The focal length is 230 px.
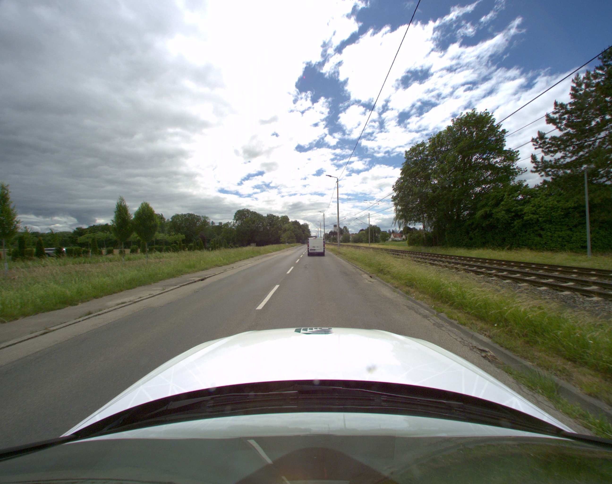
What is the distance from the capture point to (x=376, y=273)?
31.7 feet

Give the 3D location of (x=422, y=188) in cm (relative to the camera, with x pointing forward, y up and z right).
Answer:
(3083, 695, 1504)

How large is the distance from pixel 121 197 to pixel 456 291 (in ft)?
76.7

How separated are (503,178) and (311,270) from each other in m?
28.3

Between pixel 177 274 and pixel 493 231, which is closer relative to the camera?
pixel 177 274

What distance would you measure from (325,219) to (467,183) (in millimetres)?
35258

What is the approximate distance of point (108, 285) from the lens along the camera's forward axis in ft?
24.6

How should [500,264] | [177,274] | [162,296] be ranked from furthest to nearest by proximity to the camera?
[500,264] → [177,274] → [162,296]

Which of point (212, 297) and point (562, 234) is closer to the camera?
point (212, 297)

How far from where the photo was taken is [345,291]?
697cm

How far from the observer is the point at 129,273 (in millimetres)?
8823

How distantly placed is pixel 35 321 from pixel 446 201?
120 feet

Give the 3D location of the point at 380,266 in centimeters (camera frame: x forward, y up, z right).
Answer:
(961, -106, 293)

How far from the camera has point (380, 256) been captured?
9.91m

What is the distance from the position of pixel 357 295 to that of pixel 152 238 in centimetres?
2059

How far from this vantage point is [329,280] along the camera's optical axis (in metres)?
9.07

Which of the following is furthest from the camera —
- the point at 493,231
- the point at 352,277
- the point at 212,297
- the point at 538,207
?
the point at 493,231

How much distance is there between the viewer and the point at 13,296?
539cm

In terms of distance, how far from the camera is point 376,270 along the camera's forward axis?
10455 mm

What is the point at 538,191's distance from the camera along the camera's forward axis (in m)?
23.1

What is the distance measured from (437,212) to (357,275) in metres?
24.8

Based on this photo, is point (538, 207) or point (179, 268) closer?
point (179, 268)

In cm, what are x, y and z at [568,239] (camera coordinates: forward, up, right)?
(1834, 7, 2067)
